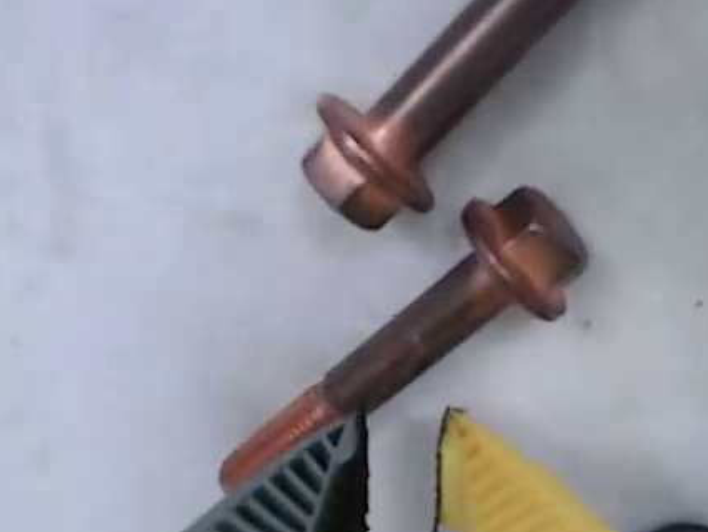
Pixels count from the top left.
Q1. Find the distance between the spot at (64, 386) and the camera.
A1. 15.2cm from the camera.

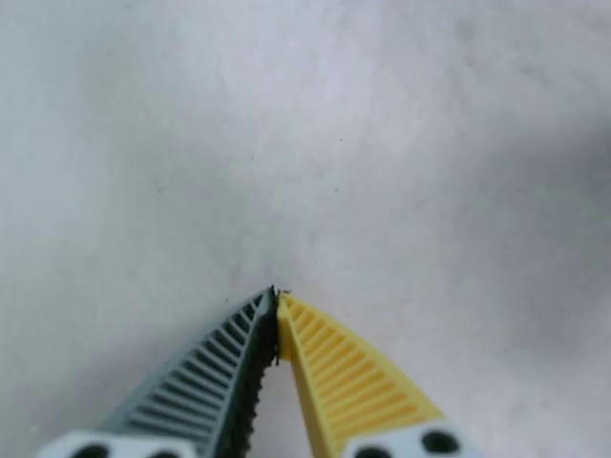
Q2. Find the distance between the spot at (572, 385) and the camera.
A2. 12.8cm from the camera.

